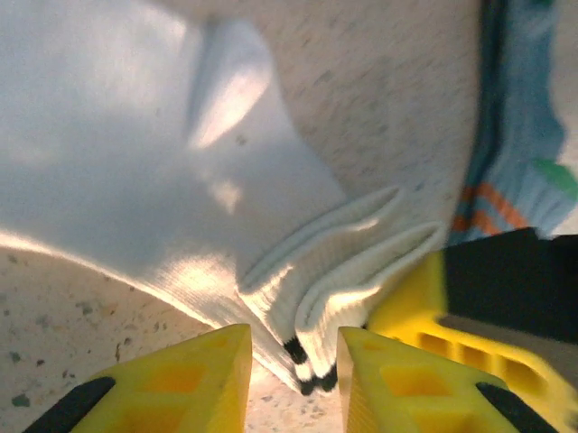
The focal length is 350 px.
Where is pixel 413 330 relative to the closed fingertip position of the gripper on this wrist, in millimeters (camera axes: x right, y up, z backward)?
(39, -3, -21)

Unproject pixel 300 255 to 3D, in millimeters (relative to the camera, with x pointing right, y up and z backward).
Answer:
(4, -15, -136)

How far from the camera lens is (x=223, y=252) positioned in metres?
0.125

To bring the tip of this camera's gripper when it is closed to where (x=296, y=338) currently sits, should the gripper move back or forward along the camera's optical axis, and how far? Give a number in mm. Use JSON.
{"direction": "forward", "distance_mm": 36}

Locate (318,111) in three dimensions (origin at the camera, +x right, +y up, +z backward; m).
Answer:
(0.013, 0.045, -0.152)

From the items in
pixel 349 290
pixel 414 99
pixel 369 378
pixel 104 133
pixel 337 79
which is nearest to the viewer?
pixel 369 378

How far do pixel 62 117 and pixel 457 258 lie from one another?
13.5 centimetres

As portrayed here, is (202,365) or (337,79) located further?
(337,79)

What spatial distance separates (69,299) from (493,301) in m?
0.122

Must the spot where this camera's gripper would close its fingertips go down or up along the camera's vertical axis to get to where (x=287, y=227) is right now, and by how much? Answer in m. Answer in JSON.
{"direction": "up", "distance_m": 0.030}

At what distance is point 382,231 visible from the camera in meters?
0.163

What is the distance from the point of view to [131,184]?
0.112 metres

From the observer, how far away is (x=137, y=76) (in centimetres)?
11.5

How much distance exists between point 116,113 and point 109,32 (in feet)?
0.086

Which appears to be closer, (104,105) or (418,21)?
(104,105)

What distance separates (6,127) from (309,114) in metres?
0.103

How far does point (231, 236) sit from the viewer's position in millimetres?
128

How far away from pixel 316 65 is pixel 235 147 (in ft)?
0.185

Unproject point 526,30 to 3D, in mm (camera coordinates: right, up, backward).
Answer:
(159, 124, -232)

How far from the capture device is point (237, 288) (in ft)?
0.410

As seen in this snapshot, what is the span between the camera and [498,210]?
19.8cm

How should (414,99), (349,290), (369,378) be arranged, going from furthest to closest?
1. (414,99)
2. (349,290)
3. (369,378)

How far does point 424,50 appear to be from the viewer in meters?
0.192

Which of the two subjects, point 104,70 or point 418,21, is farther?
point 418,21

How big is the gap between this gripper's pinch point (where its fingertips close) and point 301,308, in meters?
0.038

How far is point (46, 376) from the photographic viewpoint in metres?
0.097

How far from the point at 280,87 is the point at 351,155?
0.044 m
